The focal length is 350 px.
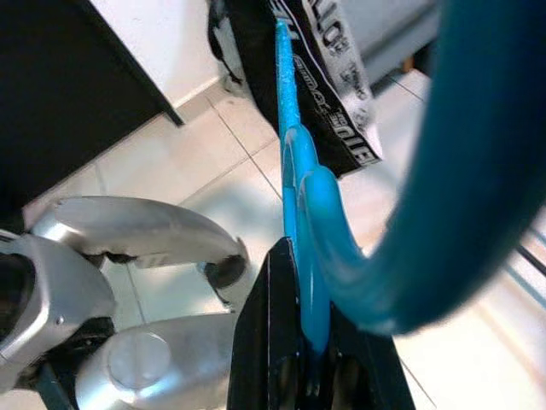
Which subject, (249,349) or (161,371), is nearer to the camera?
(249,349)

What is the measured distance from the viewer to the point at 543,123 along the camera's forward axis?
0.175ft

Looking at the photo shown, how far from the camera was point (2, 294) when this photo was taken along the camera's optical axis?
287 mm

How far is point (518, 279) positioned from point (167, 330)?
78.5 centimetres

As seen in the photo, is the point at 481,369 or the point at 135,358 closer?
the point at 135,358

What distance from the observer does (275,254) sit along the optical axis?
8.6cm

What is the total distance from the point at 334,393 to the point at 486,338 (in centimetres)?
85.1

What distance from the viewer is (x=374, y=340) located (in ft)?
0.218

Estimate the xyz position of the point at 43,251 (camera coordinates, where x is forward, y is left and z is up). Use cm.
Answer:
(33.8, 22.5, -5.4)

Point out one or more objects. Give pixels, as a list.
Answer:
- hanger [294, 171]

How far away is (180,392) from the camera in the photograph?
315 millimetres

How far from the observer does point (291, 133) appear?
11.1 cm

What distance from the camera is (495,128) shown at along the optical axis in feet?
0.173

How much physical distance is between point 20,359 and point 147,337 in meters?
0.102

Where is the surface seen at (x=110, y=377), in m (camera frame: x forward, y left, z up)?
(0.291, 0.138, -0.153)

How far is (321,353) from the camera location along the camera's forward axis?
0.219 ft

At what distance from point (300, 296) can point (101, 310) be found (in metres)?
0.345

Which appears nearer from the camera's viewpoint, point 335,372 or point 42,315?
point 335,372
